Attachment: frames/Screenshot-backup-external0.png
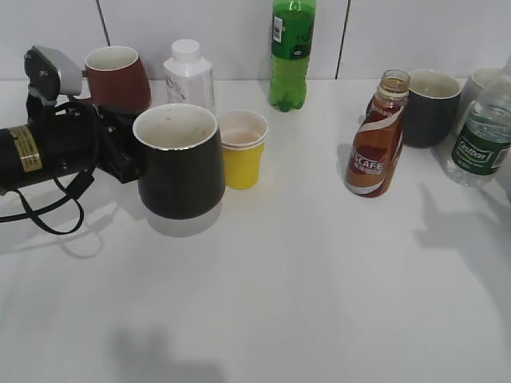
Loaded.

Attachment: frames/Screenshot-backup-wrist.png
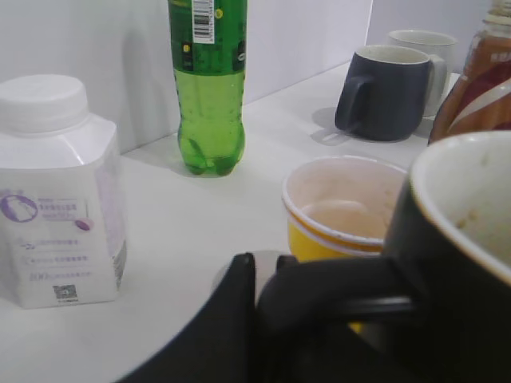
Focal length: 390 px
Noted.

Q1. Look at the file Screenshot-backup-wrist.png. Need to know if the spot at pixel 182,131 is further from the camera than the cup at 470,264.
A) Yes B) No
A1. A

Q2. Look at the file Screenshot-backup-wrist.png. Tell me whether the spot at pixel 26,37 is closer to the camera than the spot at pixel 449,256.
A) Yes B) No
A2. B

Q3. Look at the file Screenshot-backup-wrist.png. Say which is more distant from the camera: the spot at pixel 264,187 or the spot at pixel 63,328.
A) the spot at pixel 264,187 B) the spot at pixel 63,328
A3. A

